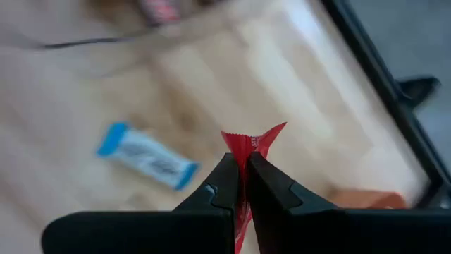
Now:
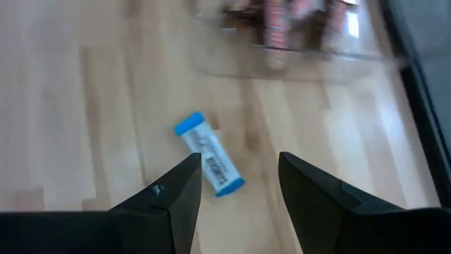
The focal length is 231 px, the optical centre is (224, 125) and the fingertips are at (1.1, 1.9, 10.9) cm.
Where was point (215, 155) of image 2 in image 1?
[156, 156]
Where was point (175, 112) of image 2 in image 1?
[91, 135]
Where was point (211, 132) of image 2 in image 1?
[141, 136]
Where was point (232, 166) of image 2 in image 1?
[177, 156]
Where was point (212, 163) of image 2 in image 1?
[157, 165]
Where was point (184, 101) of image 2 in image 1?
[95, 118]
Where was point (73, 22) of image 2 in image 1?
out of view
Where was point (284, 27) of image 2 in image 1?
out of view
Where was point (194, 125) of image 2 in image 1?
[119, 138]
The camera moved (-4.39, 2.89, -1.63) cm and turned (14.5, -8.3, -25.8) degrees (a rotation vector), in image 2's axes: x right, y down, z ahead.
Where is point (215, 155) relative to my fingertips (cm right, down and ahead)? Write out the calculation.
In image 1: (156, 156)
Lens distortion: small
With the camera's turn undone = (156, 156) rotated by (-14.5, 8.3, 25.8) degrees = (168, 188)
Parallax in x = 168 - 215 = -47 px
Pixels from centre = 168 - 224 = -56 px
Depth = (focal length * move right - pixels from centre * move ahead) / parallax = (231 * (-4.39) - (-56) * (-1.63)) / (-47) = (-1014.09 - 91.28) / (-47) = -1105.37 / (-47) = 23.5 cm
Right of the camera = (x - centre x) * depth / focal length = (215 - 224) * 23.5 / 231 = -0.9 cm
Down from the camera = (y - centre y) * depth / focal length = (155 - 125) * 23.5 / 231 = 3.1 cm
From the fingertips = (right, down, depth) - fingertips = (-0.9, 3.1, 23.5) - (1.1, 1.9, 10.9) = (-2.0, 1.2, 12.6) cm
Between the fingers? no
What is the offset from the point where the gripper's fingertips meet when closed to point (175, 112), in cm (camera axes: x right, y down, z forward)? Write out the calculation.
In image 1: (91, 135)
Lens distortion: small
With the camera's turn undone = (91, 135) rotated by (-14.5, 8.3, 25.8) degrees = (126, 141)
Parallax in x = 126 - 175 = -49 px
Pixels from centre = 126 - 224 = -98 px
Depth = (focal length * move right - pixels from centre * move ahead) / parallax = (231 * (-4.39) - (-98) * (-1.63)) / (-49) = (-1014.09 - 159.74) / (-49) = -1173.83 / (-49) = 24.0 cm
Right of the camera = (x - centre x) * depth / focal length = (175 - 224) * 24.0 / 231 = -5.1 cm
Down from the camera = (y - centre y) * depth / focal length = (112 - 125) * 24.0 / 231 = -1.4 cm
From the fingertips = (right, down, depth) - fingertips = (-5.1, -1.4, 24.0) - (1.1, 1.9, 10.9) = (-6.2, -3.3, 13.1) cm
Between the fingers? no
